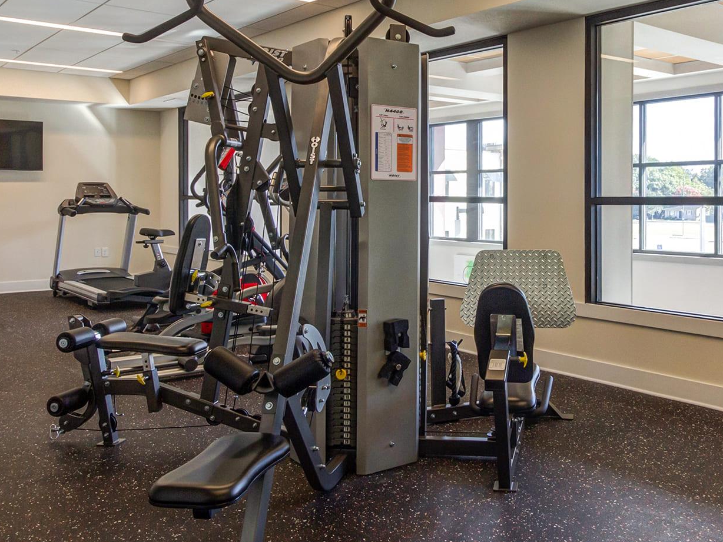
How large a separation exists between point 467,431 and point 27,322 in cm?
533

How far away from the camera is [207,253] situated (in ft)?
16.9

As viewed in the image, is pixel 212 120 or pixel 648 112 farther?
pixel 648 112

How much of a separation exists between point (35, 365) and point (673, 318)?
4365mm

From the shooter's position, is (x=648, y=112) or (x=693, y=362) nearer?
(x=693, y=362)

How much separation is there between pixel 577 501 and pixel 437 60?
4.79m

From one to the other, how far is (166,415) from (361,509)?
1869mm

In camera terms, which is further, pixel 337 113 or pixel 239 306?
pixel 239 306

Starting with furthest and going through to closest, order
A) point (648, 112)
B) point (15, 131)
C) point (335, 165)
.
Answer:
1. point (15, 131)
2. point (648, 112)
3. point (335, 165)

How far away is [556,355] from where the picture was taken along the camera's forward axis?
16.0 feet

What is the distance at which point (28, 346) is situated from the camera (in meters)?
6.34

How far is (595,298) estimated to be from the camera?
4.68m

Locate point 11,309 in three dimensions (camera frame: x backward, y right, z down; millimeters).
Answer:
(-8488, -3599, 401)

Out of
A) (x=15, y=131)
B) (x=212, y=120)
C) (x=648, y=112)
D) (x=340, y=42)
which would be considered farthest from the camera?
(x=15, y=131)

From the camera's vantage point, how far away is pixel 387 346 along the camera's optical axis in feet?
10.3

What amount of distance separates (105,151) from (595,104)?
763cm

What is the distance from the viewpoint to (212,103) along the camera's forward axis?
3.95 metres

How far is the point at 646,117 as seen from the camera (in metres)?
6.83

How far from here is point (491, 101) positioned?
319 inches

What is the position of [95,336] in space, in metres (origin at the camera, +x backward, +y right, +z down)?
(-3.72, -1.22, 0.31)

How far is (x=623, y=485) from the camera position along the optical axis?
2869 mm

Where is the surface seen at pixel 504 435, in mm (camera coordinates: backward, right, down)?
(-2875, 573, 654)

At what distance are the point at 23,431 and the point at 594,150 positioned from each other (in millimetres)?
3579
